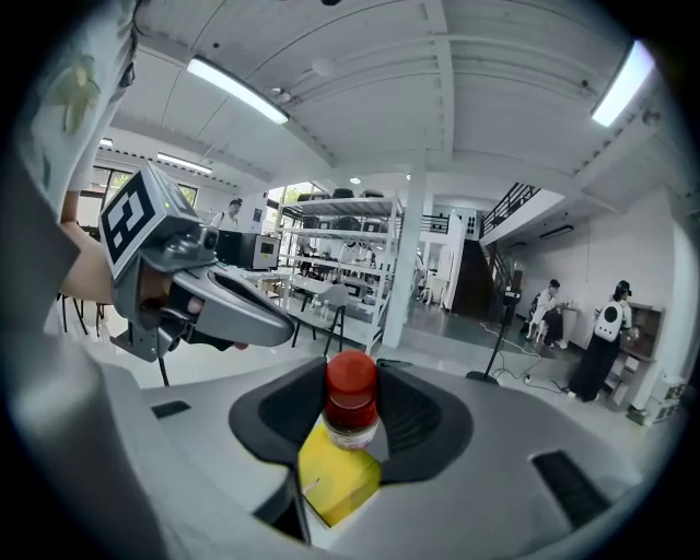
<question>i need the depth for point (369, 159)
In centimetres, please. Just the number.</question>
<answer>233.7</answer>
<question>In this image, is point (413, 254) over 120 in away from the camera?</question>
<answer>No.</answer>
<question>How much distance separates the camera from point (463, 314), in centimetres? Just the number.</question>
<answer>340.0</answer>
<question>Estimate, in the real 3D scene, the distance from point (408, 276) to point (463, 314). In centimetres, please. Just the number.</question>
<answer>245.9</answer>
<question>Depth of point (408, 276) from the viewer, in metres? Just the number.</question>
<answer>2.104</answer>
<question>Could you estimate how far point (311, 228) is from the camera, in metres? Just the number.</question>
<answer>2.452</answer>
